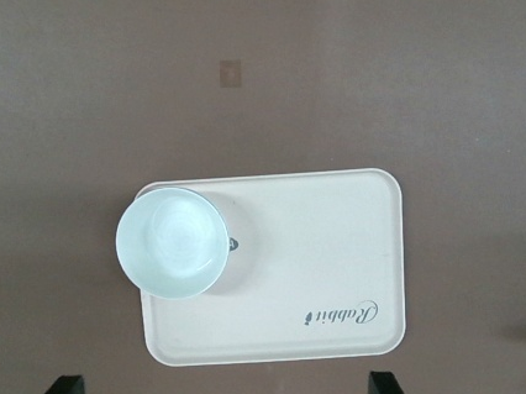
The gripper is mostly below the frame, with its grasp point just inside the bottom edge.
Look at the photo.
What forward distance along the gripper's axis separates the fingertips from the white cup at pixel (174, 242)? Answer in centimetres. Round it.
~38 centimeters
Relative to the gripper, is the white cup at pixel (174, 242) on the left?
yes
